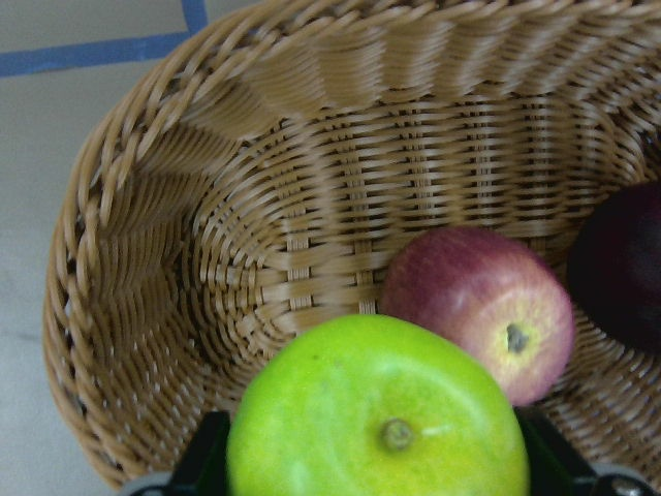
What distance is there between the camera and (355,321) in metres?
0.143

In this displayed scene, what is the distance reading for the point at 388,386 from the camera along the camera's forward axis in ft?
0.413

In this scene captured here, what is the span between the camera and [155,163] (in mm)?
171

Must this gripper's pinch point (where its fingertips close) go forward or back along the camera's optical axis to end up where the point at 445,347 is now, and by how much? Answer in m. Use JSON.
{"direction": "back", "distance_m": 0.021}

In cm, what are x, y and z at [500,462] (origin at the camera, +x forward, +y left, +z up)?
(12.2, -4.3, -5.5)

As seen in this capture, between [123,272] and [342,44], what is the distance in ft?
0.385

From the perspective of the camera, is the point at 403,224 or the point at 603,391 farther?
the point at 603,391

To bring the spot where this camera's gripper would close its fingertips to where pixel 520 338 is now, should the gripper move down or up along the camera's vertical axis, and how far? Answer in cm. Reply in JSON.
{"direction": "up", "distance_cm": 2.3}

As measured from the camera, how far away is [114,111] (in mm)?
154

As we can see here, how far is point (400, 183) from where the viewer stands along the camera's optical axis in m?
0.235

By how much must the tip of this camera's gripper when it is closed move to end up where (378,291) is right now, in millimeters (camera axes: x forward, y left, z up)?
(80, -11, 36)

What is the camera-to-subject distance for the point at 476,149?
0.237 metres

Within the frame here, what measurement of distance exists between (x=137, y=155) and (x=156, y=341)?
0.297ft

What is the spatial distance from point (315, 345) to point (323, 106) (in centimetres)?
12.4

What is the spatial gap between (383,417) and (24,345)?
7.68 inches

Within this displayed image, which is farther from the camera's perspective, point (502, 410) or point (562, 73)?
point (562, 73)

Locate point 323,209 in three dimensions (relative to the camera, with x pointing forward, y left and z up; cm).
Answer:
(23.0, 0.4, 1.9)

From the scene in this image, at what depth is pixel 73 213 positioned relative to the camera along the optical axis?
156 mm

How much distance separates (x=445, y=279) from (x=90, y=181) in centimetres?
13.0

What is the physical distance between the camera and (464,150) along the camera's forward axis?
9.43 inches

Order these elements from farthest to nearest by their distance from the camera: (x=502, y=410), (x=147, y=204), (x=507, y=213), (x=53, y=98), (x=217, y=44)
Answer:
(x=507, y=213), (x=53, y=98), (x=147, y=204), (x=217, y=44), (x=502, y=410)

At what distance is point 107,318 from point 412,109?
161 mm

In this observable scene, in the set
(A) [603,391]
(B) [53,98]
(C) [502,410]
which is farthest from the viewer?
(A) [603,391]

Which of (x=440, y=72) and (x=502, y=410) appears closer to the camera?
(x=502, y=410)

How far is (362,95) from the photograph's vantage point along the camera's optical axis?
21.4cm

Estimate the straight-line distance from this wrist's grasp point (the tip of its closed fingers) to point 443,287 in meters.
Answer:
0.058

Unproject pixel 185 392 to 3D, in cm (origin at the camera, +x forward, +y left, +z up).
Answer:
(22.2, 6.8, -6.6)
